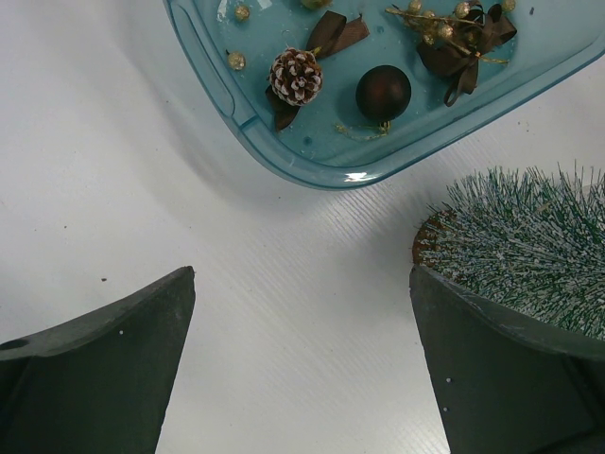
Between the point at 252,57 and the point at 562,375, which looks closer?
the point at 562,375

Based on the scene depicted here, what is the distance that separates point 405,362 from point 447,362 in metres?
0.25

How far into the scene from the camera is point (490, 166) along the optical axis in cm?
37.3

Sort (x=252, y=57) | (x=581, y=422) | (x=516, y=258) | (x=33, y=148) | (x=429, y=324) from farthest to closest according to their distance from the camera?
1. (x=252, y=57)
2. (x=33, y=148)
3. (x=516, y=258)
4. (x=429, y=324)
5. (x=581, y=422)

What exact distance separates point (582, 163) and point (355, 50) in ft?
0.91

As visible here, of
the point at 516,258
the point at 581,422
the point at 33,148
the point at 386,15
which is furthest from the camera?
the point at 386,15

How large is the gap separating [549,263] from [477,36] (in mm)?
229

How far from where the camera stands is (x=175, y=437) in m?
0.29

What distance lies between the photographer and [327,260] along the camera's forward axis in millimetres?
330

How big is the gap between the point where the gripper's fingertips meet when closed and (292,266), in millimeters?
174

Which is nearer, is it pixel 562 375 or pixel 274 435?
pixel 562 375

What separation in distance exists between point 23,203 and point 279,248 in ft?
0.66

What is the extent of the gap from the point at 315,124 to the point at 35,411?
307mm

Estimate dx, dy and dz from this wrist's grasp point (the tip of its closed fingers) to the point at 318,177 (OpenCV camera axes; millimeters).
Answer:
(10, -53, 100)

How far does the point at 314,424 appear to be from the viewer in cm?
31.8

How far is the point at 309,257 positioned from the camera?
1.071ft

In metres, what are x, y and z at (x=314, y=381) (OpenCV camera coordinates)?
(0.007, 0.132, 0.320)

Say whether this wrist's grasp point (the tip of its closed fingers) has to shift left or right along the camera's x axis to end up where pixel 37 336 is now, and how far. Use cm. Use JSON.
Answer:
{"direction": "left", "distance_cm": 5.8}

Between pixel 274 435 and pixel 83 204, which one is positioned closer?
pixel 83 204

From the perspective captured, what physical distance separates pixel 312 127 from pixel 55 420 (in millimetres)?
302

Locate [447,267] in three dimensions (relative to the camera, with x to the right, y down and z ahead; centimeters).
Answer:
(10.7, 2.8, 27.9)

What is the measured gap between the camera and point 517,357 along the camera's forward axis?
7.4 cm

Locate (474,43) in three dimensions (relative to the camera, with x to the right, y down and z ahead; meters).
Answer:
(0.155, -0.172, 0.336)

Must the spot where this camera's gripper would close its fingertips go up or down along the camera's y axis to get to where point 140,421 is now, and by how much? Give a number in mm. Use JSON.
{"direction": "down", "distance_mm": 35}

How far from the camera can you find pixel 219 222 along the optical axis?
1.024 ft

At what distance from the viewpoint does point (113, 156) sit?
0.30 m

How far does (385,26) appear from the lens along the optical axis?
14.05 inches
